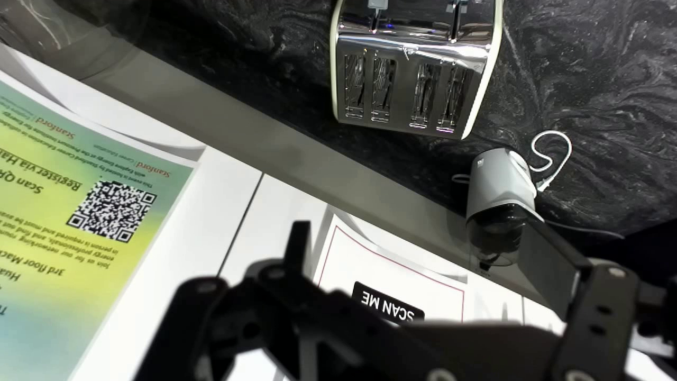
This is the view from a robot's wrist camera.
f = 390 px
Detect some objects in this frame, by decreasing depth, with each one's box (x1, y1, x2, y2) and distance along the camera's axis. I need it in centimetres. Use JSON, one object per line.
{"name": "clear plastic container", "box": [0, 0, 151, 79], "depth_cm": 70.3}
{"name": "silver toaster", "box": [330, 0, 502, 139], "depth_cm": 65.2}
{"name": "white paper sign", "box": [314, 216, 470, 322], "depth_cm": 45.9}
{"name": "green yellow poster", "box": [0, 73, 194, 381], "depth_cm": 34.9}

